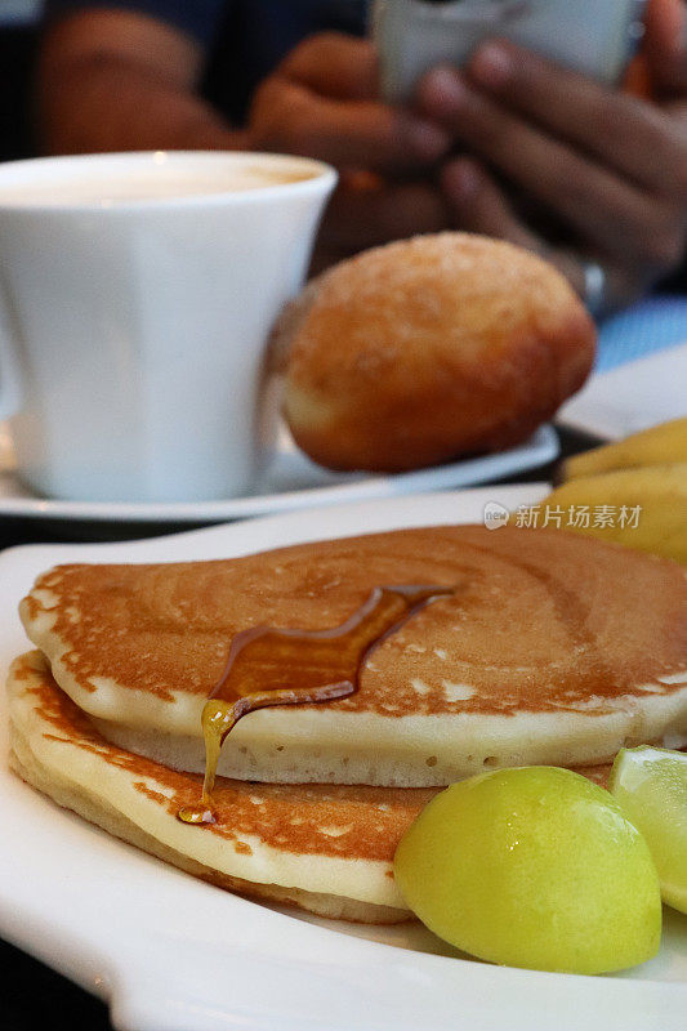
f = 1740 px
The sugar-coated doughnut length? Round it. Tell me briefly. The actual length of the sugar-coated doughnut is close to 3in.
